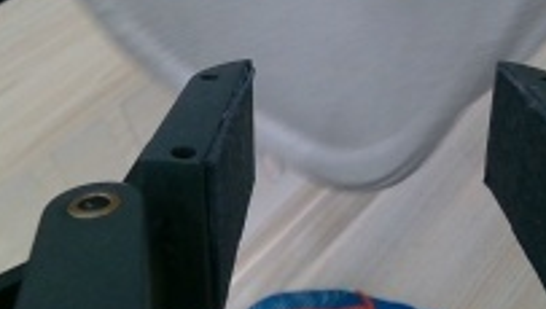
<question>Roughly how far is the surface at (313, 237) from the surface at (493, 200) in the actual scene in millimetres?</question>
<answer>90</answer>
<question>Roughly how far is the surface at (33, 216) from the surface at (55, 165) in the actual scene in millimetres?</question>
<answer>36</answer>
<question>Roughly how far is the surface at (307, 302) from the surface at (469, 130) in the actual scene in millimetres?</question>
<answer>135</answer>
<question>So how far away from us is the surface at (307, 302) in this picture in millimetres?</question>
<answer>244</answer>
